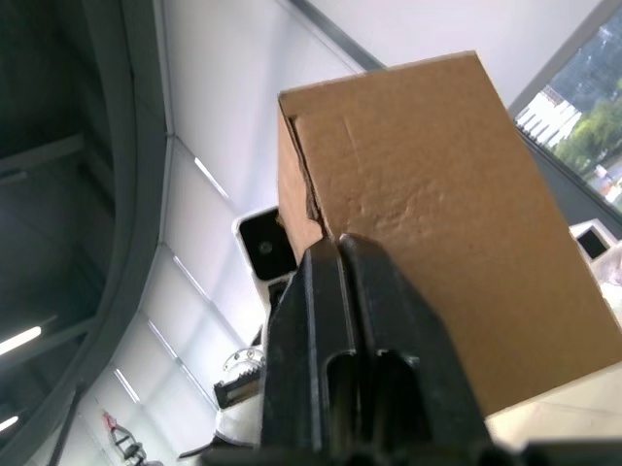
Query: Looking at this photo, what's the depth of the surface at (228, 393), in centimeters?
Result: It's roughly 18.1cm from the lens.
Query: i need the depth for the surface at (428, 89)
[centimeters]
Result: Its depth is about 11.9cm.
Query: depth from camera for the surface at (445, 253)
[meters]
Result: 0.104m.
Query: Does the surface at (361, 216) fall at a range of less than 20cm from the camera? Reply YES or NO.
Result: YES
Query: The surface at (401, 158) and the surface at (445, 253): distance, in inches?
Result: About 1.2in.
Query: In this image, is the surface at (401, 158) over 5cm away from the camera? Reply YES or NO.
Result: YES
